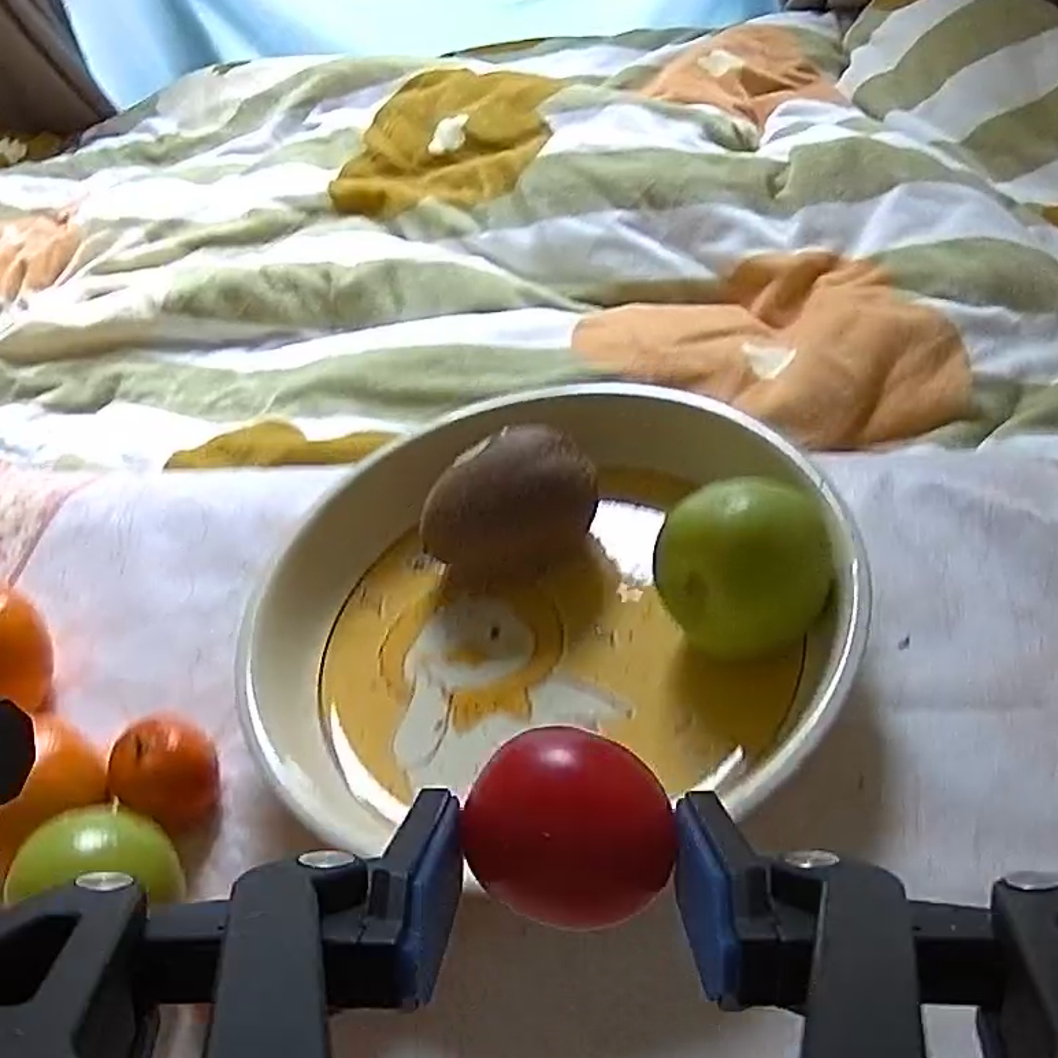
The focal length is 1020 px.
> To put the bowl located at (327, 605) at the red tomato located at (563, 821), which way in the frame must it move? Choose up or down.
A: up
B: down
B
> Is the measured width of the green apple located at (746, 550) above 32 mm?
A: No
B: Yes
B
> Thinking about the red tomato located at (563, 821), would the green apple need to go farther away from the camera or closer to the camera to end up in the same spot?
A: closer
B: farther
A
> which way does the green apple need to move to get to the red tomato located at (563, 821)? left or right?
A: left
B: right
A
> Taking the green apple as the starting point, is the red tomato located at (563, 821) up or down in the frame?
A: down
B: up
A
